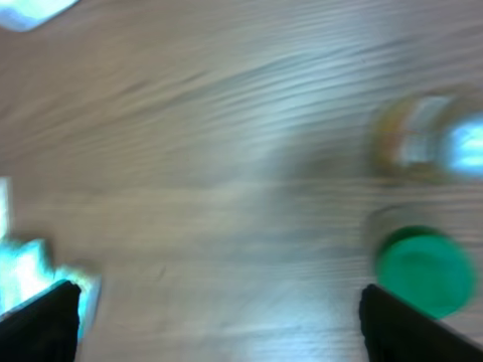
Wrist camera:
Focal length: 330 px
[INFO] Gripper-view vertical move to the bottle @ 19,15: Up
[INFO] the bottle @ 19,15 left or right of hand: Left
[INFO] the bottle @ 19,15 ahead of fingertips along the gripper's pointing direction: 336 millimetres
